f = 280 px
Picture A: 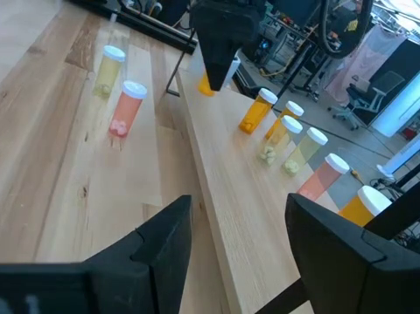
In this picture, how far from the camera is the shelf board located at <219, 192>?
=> Approximately 26.5 centimeters.
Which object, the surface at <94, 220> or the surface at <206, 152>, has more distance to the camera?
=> The surface at <206, 152>.
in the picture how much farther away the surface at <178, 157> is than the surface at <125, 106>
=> Approximately 4.8 centimeters.
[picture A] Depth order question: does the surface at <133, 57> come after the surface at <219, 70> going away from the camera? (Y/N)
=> Y.
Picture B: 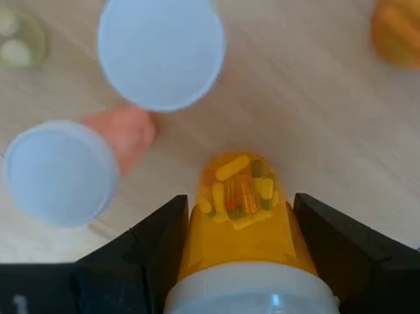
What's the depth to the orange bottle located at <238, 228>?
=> Approximately 7.6 centimeters.
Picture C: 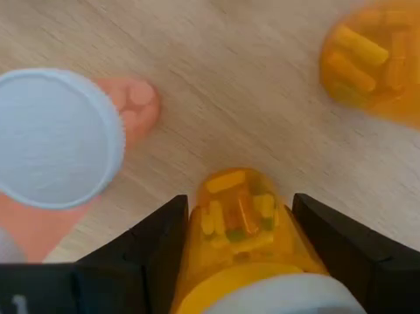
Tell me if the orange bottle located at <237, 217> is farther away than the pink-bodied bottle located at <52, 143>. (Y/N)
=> Y.
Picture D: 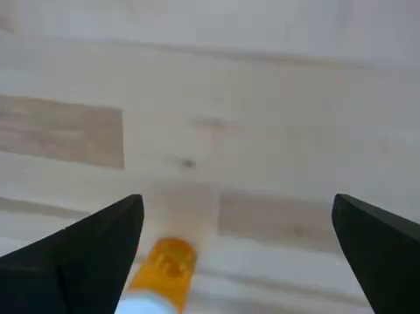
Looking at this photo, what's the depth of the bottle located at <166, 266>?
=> Approximately 20.2 centimeters.
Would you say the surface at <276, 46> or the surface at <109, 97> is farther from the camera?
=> The surface at <109, 97>.
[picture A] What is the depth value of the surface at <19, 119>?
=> Approximately 27.9 centimeters.
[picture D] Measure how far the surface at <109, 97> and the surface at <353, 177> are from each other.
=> Approximately 17.6 centimeters.
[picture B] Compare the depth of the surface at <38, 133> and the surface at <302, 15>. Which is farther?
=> The surface at <302, 15>.
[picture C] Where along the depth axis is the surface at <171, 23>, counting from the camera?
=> Approximately 10.9 centimeters.
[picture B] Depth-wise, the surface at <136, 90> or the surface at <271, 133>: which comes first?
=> The surface at <136, 90>.
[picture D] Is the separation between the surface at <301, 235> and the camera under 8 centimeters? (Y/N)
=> N.
